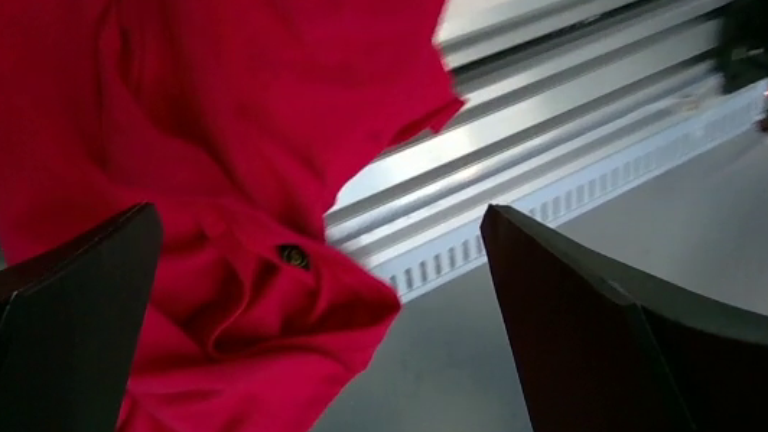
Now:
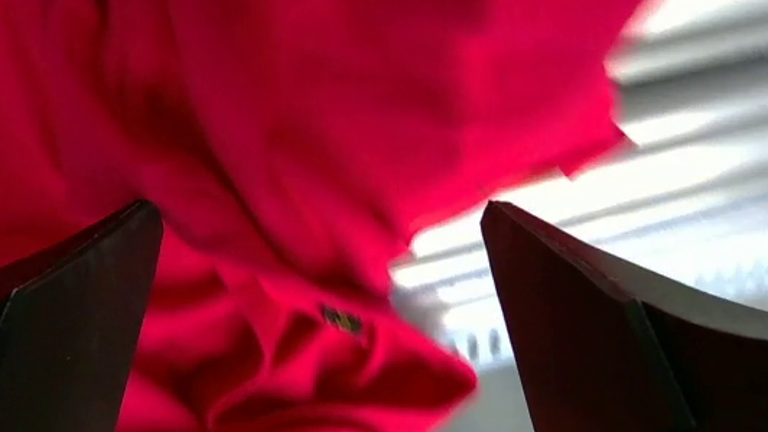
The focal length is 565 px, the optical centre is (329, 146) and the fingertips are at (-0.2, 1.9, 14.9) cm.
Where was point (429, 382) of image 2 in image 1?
[364, 309]
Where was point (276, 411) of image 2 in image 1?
[255, 345]
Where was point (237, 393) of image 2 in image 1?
[226, 328]
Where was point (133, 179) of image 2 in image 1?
[151, 152]
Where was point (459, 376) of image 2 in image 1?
[387, 295]
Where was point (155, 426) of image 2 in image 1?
[171, 353]
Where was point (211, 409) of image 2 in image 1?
[209, 342]
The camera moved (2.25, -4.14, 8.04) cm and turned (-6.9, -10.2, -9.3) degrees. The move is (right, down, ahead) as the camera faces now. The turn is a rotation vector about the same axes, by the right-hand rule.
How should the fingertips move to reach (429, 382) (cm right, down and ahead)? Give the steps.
In image 1: (364, 309)
Lens distortion: small
Without the rotation = (364, 309) rotated by (6.9, 10.2, 9.3) degrees = (443, 252)
Parallax in y = 252 - 382 = -130 px
Pixels from centre = 252 - 146 = 106 px
Depth = (focal length * move down - pixels from centre * move ahead) / parallax = (565 * (-4.14) - 106 * 8.04) / (-130) = (-2339.1 - 852.24) / (-130) = -3191.34 / (-130) = 24.5 cm
Right of the camera = (x - centre x) * depth / focal length = (429 - 329) * 24.5 / 565 = 4.3 cm
Down from the camera = (y - centre y) * depth / focal length = (382 - 146) * 24.5 / 565 = 10.2 cm
From the fingertips = (right, down, depth) - fingertips = (4.3, 10.2, 24.5) - (-0.2, 1.9, 14.9) = (4.5, 8.3, 9.6) cm
Would the fingertips close on that exact spot? no
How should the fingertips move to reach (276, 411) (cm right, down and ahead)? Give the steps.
In image 1: (255, 345)
Lens distortion: small
Without the rotation = (255, 345) rotated by (6.9, 10.2, 9.3) degrees = (332, 264)
Parallax in y = 264 - 411 = -147 px
Pixels from centre = 264 - 146 = 118 px
Depth = (focal length * move down - pixels from centre * move ahead) / parallax = (565 * (-4.14) - 118 * 8.04) / (-147) = (-2339.1 - 948.72) / (-147) = -3287.82 / (-147) = 22.4 cm
Right of the camera = (x - centre x) * depth / focal length = (276 - 329) * 22.4 / 565 = -2.1 cm
Down from the camera = (y - centre y) * depth / focal length = (411 - 146) * 22.4 / 565 = 10.5 cm
From the fingertips = (right, down, depth) - fingertips = (-2.1, 10.5, 22.4) - (-0.2, 1.9, 14.9) = (-1.9, 8.6, 7.5) cm
Would the fingertips close on that exact spot? no
